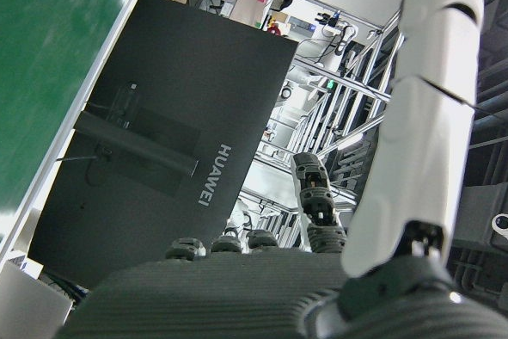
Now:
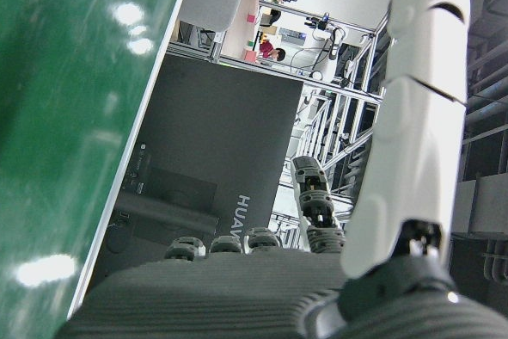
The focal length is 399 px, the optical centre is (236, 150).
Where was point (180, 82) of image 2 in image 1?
[178, 27]
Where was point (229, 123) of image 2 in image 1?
[220, 73]
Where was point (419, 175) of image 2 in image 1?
moved
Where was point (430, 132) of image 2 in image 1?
moved
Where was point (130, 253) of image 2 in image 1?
[108, 187]
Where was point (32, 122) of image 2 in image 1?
out of view
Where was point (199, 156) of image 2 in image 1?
[187, 101]
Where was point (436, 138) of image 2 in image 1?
moved
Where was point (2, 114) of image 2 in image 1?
out of view
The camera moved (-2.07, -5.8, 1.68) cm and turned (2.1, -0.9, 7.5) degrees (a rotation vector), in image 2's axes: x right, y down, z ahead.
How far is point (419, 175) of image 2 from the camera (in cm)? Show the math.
Match in image 1: it moved, so can't triangulate
Estimated depth ≈ 7.4 cm
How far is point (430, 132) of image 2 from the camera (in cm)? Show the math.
Match in image 1: it moved, so can't triangulate
Estimated depth ≈ 7.5 cm
